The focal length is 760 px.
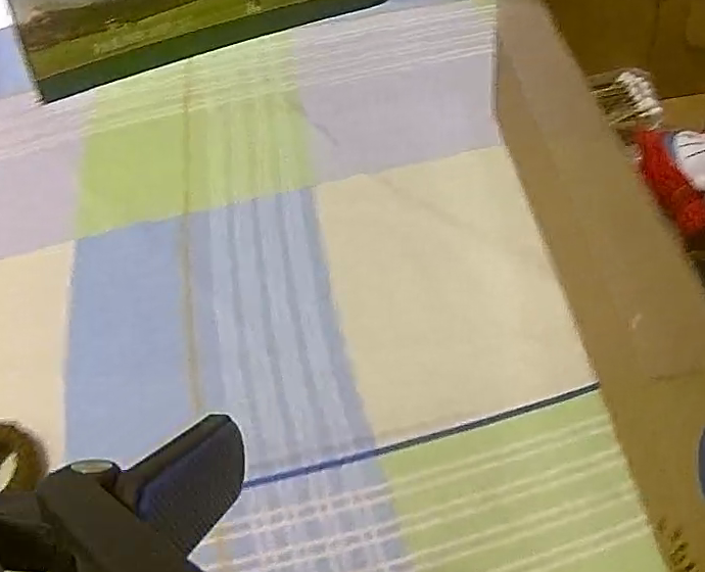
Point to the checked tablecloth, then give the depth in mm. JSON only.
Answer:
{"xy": [187, 253], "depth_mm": 413}

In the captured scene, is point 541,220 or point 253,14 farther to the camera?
point 253,14

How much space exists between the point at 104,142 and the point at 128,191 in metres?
0.055

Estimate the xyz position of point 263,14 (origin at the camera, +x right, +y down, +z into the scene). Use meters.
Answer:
(-0.069, -0.194, 0.527)

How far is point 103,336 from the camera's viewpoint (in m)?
0.382

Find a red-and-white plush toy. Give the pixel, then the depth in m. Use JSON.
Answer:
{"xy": [688, 178], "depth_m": 0.336}

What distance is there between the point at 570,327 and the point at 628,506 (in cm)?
9.8

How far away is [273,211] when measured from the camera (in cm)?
42.8

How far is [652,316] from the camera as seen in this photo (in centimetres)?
25.0

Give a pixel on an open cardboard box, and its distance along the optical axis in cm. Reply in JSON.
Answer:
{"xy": [564, 123], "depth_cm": 31.3}

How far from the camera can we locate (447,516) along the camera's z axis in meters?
0.309

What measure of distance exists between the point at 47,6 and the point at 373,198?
0.849ft

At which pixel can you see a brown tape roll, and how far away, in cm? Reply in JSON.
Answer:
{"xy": [1, 456], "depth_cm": 33.4}

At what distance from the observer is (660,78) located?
446mm

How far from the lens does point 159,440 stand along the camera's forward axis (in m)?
0.343

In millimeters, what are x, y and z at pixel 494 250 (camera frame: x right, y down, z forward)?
(74, -19, 398)

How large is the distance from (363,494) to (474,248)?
5.84 inches

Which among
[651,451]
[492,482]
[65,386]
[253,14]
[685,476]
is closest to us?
[685,476]

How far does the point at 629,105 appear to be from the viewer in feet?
1.381

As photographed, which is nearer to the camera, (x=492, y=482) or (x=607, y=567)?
(x=607, y=567)

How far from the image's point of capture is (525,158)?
15.65 inches
